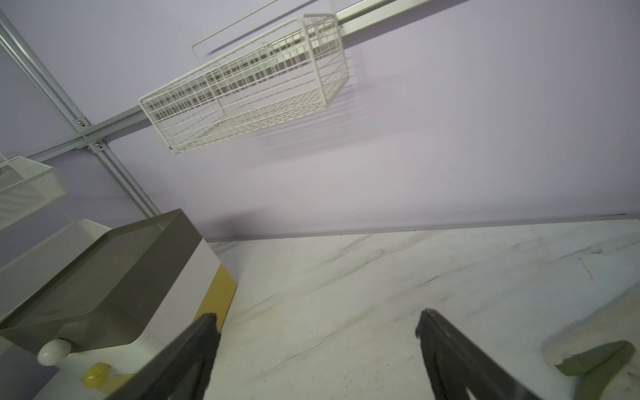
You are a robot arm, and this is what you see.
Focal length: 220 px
Please verify whether the lens is less than 0.6 meters from the surface at (215, 21). Yep.
Please verify whether the lens is less than 1 meter from the surface at (102, 105). Yep.
Please verify whether the lens is less than 0.85 meters from the surface at (368, 100). Yep.
Please verify whether the lens is less than 0.2 meters from the surface at (548, 18). Nope.
Please verify whether the lens is less than 1.1 meters from the surface at (55, 265). Yep.
